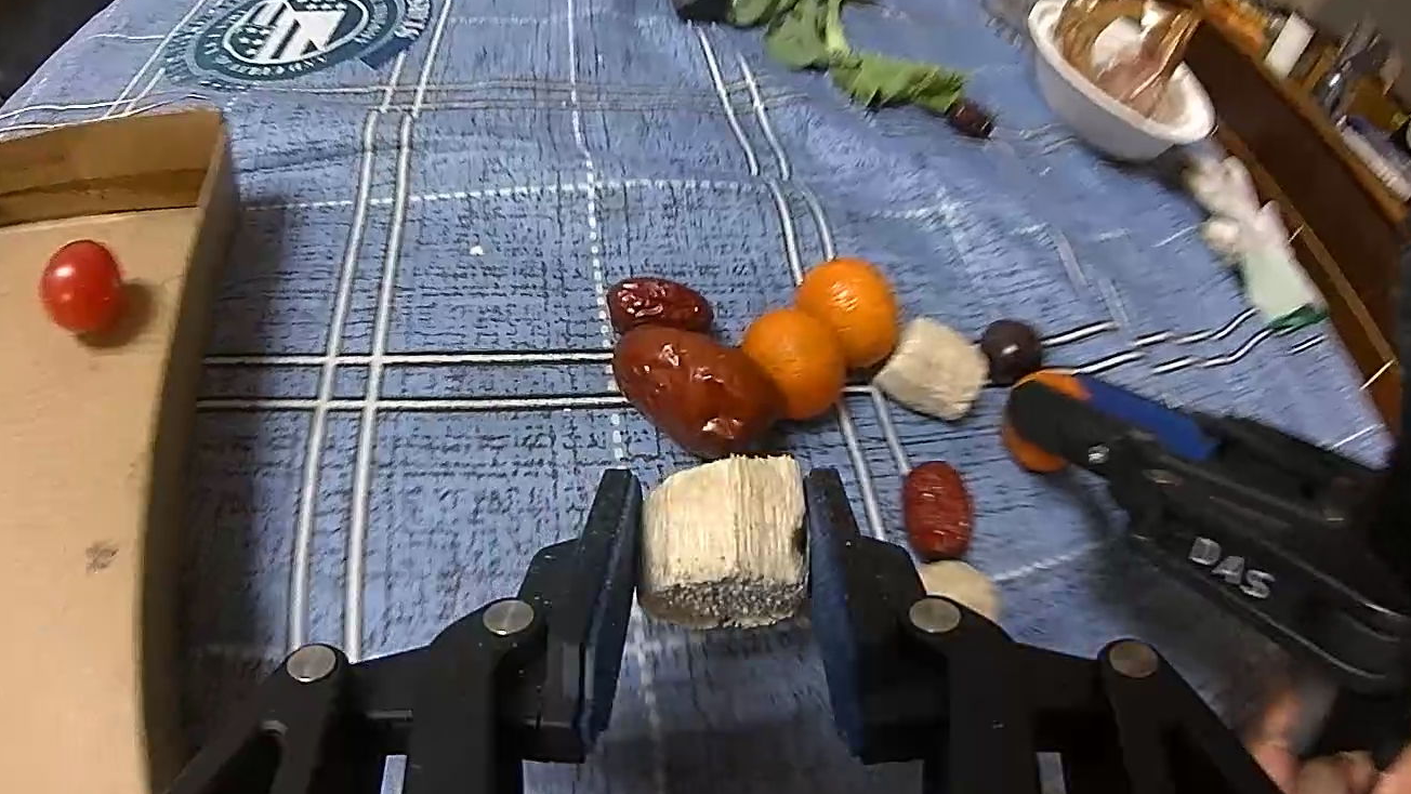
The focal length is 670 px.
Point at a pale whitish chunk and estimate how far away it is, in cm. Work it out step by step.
Location: (938, 370)
Edge pixels: (913, 409), (959, 333)
Span in the image = √((959 − 913)² + (409 − 333)²) = 89 px
Actual span ≈ 2.8 cm
Distance from the camera = focal length × actual span ÷ span in the image = 670 × 2.8 ÷ 89 = 21.1 cm
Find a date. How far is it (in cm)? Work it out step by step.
Location: (644, 296)
Edge pixels: (607, 304), (709, 304)
Span in the image = 709 − 607 = 102 px
Actual span ≈ 3.0 cm
Distance from the camera = focal length × actual span ÷ span in the image = 670 × 3.0 ÷ 102 = 19.7 cm
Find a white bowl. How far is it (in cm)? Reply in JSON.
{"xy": [1082, 106], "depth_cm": 36.0}
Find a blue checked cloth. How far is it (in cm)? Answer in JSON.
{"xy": [414, 414], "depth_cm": 16.9}
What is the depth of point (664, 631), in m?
0.149
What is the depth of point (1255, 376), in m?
0.275
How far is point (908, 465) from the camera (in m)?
0.198
